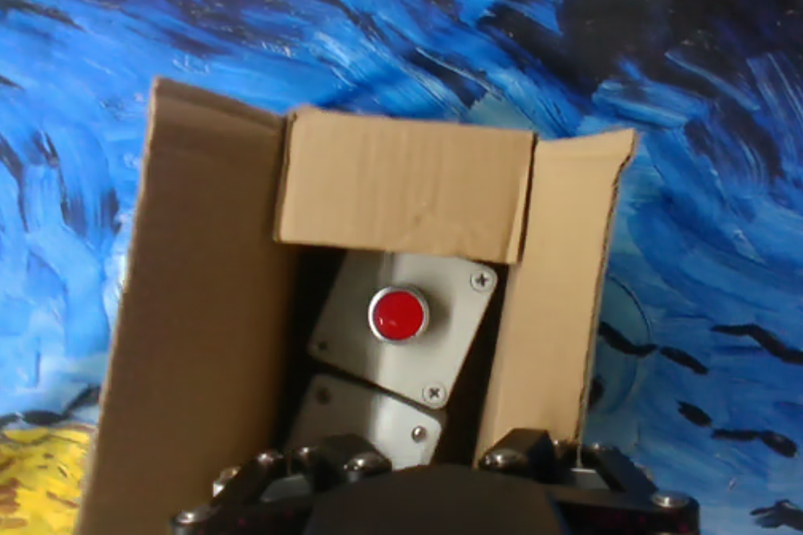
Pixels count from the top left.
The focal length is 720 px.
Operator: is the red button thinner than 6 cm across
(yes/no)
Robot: yes
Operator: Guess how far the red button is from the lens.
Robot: 33.6 cm
